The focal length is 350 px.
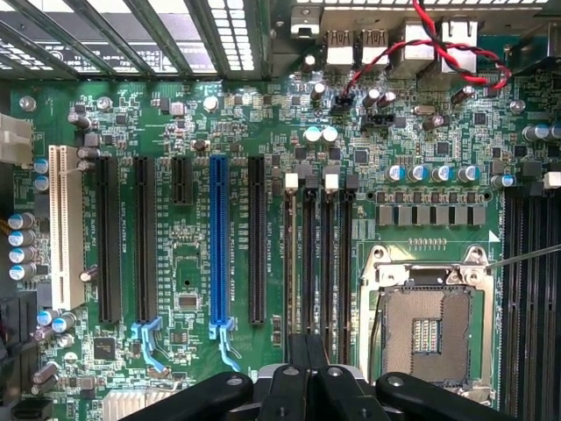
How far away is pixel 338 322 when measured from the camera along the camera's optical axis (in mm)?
195

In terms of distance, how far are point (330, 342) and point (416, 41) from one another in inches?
6.12

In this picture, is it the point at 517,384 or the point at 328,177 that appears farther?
the point at 517,384

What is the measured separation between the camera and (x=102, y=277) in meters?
0.187

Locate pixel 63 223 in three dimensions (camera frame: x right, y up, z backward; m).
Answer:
(-0.113, -0.005, -0.179)

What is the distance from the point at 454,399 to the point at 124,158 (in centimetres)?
18.5

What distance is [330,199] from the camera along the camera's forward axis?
0.605 ft

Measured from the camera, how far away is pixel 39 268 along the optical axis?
19.2 centimetres

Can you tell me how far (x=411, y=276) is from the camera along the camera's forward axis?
195 mm

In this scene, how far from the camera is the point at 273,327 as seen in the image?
196 mm

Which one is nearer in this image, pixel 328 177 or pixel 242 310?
pixel 328 177

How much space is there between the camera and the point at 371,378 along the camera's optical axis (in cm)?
19.6

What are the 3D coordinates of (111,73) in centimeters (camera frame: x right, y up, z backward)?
(-9.0, 7.6, -18.3)

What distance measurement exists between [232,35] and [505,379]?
233 millimetres

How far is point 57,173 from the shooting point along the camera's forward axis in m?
0.177

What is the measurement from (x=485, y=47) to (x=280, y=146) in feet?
0.397

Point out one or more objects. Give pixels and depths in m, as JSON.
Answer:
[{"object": "open processor socket", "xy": [429, 330], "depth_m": 0.196}]
